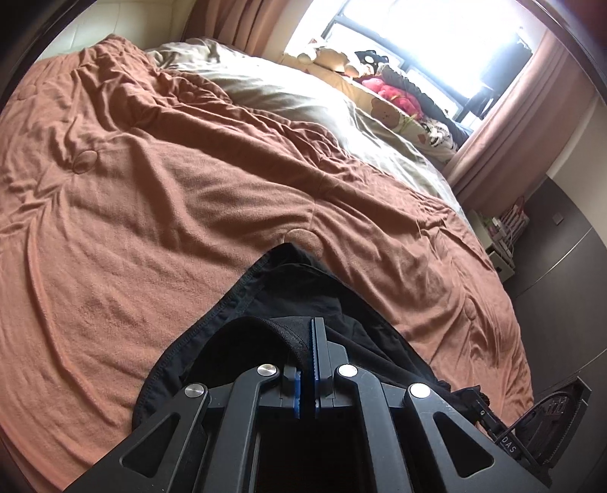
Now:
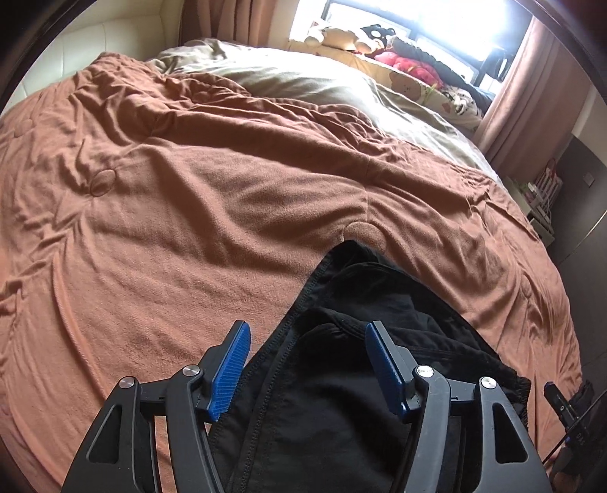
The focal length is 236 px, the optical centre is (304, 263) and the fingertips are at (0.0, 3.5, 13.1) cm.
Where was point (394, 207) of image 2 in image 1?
[338, 220]
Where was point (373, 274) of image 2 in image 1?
[303, 274]
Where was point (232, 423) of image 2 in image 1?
[161, 385]
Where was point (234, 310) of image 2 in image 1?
[177, 289]
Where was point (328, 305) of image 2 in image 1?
[259, 297]
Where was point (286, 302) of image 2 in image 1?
[223, 289]
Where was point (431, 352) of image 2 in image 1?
[355, 353]
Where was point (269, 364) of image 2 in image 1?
[199, 339]
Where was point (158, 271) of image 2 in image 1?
[119, 247]
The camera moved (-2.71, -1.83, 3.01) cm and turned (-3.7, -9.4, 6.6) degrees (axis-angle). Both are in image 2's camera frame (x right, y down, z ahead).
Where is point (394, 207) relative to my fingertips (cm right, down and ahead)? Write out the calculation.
Match in image 1: (338, 220)
Lens distortion: too large to triangulate
Depth by eye ≈ 31.2 cm
Right of the camera ≈ 12.8 cm
Down from the camera ≈ -8.0 cm
Offset = (right, down, depth) − fingertips = (12.8, -8.0, 31.2) − (0.0, 3.5, 13.1) = (12.8, -11.5, 18.1) cm
Would closing now pinch that exact spot? no
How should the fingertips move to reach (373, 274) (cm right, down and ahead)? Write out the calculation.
Match in image 1: (303, 274)
Lens distortion: small
Without the rotation = (303, 274) rotated by (3.7, 9.4, -6.6) degrees = (342, 257)
Disparity in x = 342 − 373 = -31 px
Pixels from centre = 342 − 304 = 38 px
Depth = (focal length × move right − pixels from centre × move ahead) / disparity = (236 × (-2.71) − 38 × 3.01) / (-31) = (-639.56 − 114.38) / (-31) = -753.94 / (-31) = 24.3 cm
Right of the camera ≈ 7.3 cm
Down from the camera ≈ 1.2 cm
Offset = (right, down, depth) − fingertips = (7.3, 1.2, 24.3) − (0.0, 3.5, 13.1) = (7.3, -2.3, 11.2) cm
Would closing now pinch that exact spot? no
